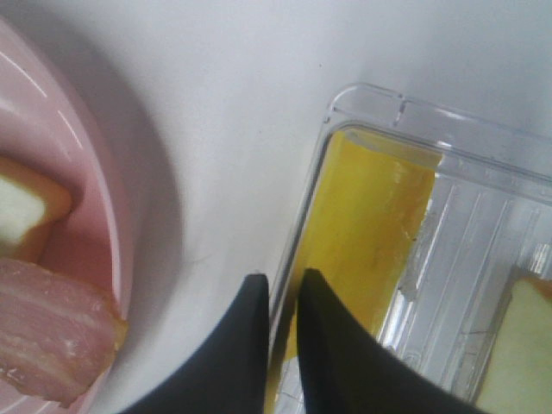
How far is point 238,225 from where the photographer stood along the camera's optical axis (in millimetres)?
178

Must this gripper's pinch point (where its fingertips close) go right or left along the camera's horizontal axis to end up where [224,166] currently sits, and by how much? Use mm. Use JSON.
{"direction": "left", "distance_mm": 21}

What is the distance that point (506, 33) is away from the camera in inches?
6.50

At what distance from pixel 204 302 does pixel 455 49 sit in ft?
0.47

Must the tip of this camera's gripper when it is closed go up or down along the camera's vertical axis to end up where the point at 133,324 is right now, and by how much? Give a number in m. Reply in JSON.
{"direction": "down", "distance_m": 0.026}

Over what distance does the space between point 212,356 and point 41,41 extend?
0.15 m

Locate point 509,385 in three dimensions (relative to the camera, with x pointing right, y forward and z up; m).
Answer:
(0.086, 0.160, -0.072)

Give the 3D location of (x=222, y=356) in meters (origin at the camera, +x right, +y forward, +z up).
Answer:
(-0.010, 0.078, -0.030)

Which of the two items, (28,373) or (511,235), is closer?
(28,373)

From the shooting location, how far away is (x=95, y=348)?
14.5cm

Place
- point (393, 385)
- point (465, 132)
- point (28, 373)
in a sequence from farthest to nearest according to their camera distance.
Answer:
point (465, 132) > point (28, 373) > point (393, 385)

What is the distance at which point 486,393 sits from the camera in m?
0.17

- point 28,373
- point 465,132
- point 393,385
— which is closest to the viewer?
point 393,385

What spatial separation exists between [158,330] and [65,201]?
0.07m

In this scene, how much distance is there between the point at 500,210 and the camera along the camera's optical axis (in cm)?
17.4

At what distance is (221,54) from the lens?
0.17 meters

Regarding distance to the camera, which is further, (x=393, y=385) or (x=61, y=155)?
(x=61, y=155)

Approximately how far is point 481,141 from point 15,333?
18.4 cm

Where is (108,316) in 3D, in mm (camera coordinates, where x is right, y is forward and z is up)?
(-55, 142, -41)

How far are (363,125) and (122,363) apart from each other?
0.14 metres

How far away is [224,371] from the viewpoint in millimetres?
73

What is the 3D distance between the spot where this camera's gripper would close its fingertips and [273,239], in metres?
0.06

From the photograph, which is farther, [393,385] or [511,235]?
[511,235]

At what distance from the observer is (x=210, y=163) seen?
17.5cm

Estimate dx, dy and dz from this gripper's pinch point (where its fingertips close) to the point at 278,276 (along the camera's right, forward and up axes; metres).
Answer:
(0.001, 0.060, -0.005)

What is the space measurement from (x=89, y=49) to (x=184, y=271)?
96 mm

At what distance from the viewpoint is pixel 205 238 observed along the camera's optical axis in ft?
0.59
